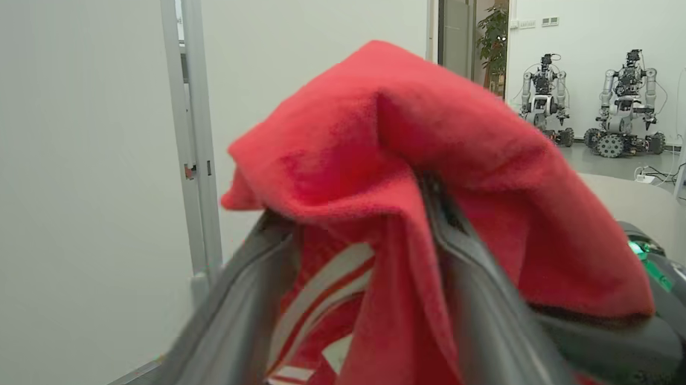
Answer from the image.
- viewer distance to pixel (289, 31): 93.5 cm
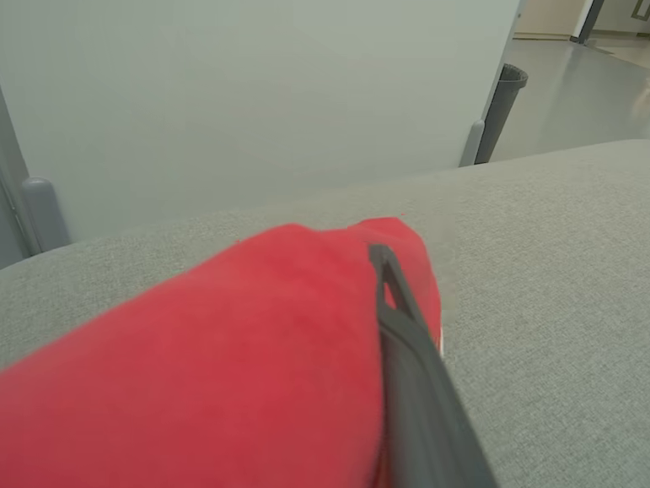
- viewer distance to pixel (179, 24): 58.0 cm
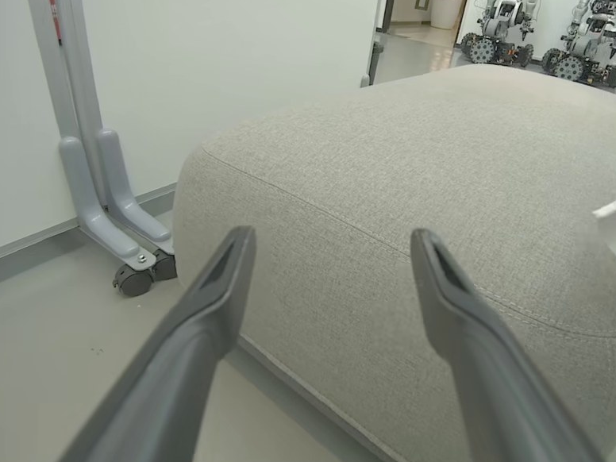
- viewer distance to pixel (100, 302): 68.4 cm
